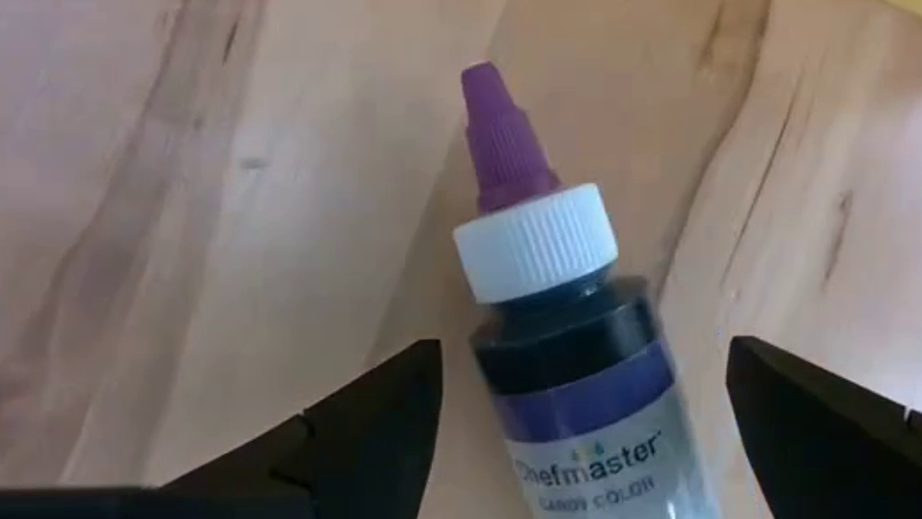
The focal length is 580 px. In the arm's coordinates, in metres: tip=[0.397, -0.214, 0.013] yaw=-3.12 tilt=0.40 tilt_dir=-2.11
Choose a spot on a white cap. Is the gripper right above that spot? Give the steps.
White cap: pixel (540, 242)
Spot straight below the gripper: (602, 375)
Gap right in the picture ≈ -0.014 m
Gap up in the picture ≈ 0.024 m
Picture right, in the arm's axes = (cos(yaw), sin(yaw)) = (cos(-3.12), sin(-3.12)) = (-1.000, -0.022)
Picture up, in the arm's axes = (-sin(yaw), cos(yaw)) = (0.022, -1.000)
Move = gap right × picture right + gap up × picture up = -0.014 × (-1.000, -0.022) + 0.024 × (0.022, -1.000) = (0.015, -0.024) m
New position = tip + move = (0.397, -0.214) + (0.015, -0.024) = (0.412, -0.238) m
Length of the move = √(0.015² + (-0.024)²) = 0.028 m
Lined up (within 0.02 m)? 0.028 ≥ 0.02, so no
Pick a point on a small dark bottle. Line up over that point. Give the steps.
Small dark bottle: pixel (569, 347)
Spot straight below the gripper: (602, 375)
Gap right in the picture ≈ -0.011 m
Gap up in the picture ≈ 0.007 m
Picture right, in the arm's axes = (cos(yaw), sin(yaw)) = (cos(-3.12), sin(-3.12)) = (-1.000, -0.022)
Picture up, in the arm's axes = (-sin(yaw), cos(yaw)) = (0.022, -1.000)
Move = gap right × picture right + gap up × picture up = -0.011 × (-1.000, -0.022) + 0.007 × (0.022, -1.000) = (0.011, -0.007) m
New position = tip + move = (0.397, -0.214) + (0.011, -0.007) = (0.408, -0.221) m
Length of the move = √(0.011² + (-0.007)²) = 0.013 m
Lined up already (within 0.02 m)? 0.013 < 0.02, so yes
